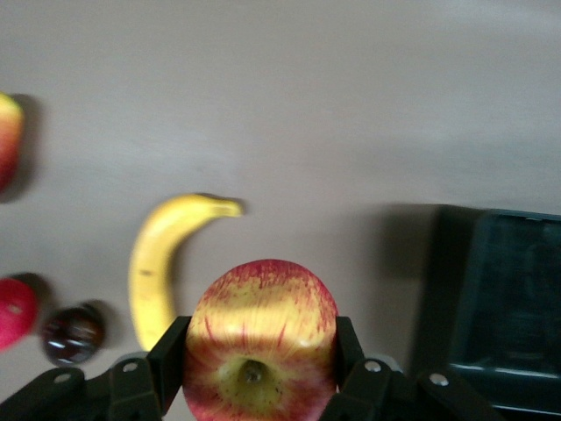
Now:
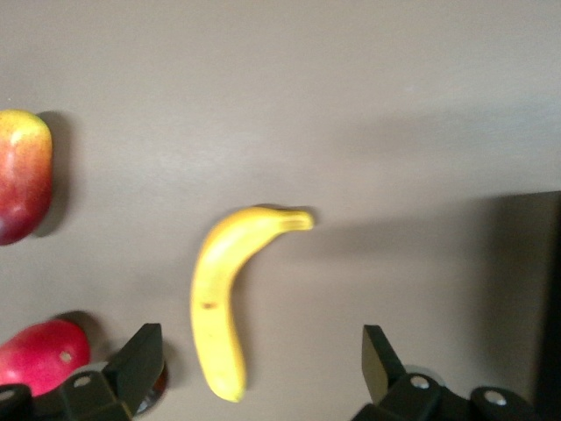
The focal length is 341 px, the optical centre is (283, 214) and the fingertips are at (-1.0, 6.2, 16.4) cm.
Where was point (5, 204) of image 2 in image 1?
out of view
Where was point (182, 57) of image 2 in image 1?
[144, 63]
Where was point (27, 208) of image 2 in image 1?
out of view
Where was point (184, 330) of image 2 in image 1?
[125, 295]
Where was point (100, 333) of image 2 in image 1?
[48, 294]
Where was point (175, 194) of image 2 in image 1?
[128, 177]
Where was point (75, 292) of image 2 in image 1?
[29, 255]
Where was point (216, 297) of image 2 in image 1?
[153, 266]
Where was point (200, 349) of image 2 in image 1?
[135, 310]
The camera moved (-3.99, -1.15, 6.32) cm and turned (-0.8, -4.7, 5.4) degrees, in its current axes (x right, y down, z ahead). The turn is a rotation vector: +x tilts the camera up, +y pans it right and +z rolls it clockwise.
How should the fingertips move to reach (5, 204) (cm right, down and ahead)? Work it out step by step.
In image 1: out of view, so can't triangulate
Estimated depth ≈ 27.1 cm
Right of the camera ≈ -22.3 cm
Down from the camera ≈ -0.8 cm
From the fingertips = (right, down, depth) - fingertips = (-22.3, -0.8, 27.1) - (-1.0, 6.2, 16.4) = (-21.3, -7.0, 10.7) cm
Is that point where the fingertips would close? no
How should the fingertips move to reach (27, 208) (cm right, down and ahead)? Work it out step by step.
In image 1: out of view, so can't triangulate
Estimated depth ≈ 28.2 cm
Right of the camera ≈ -21.4 cm
Down from the camera ≈ -0.5 cm
From the fingertips = (right, down, depth) - fingertips = (-21.4, -0.5, 28.2) - (-1.0, 6.2, 16.4) = (-20.4, -6.7, 11.8) cm
Is that point where the fingertips would close? no
